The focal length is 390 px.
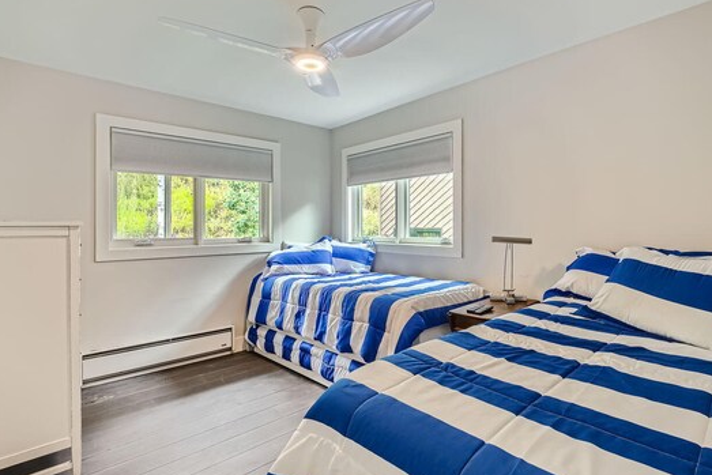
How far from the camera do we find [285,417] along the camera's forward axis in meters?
2.40

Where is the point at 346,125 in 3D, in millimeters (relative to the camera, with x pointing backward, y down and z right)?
(-4223, -1231, -96)

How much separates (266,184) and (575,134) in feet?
9.21

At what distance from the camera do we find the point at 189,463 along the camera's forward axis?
1966mm

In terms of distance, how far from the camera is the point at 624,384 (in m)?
1.06

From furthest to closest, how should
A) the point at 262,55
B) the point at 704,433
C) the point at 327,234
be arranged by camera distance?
the point at 327,234 → the point at 262,55 → the point at 704,433

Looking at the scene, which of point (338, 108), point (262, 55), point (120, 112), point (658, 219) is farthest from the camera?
point (338, 108)

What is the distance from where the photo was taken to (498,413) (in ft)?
3.07

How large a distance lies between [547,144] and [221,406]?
9.07ft

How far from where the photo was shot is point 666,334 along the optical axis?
1.43 meters

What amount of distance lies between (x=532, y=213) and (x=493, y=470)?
2.20 metres

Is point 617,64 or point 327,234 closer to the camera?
point 617,64

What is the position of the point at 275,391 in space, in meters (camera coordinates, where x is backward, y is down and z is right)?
(-2.78, 1.08, -0.56)

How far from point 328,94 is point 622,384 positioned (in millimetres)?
2147

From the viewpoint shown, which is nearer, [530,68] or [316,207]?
[530,68]

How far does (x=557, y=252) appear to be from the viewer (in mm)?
2486

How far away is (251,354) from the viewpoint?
11.8 feet

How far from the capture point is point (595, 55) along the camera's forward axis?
228cm

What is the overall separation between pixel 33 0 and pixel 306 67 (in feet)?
4.57

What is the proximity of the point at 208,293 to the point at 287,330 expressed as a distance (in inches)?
36.3

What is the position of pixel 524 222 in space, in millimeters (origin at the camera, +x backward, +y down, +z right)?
(-2667, -108, 1199)

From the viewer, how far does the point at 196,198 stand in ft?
11.7

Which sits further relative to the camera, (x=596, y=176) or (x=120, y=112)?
(x=120, y=112)
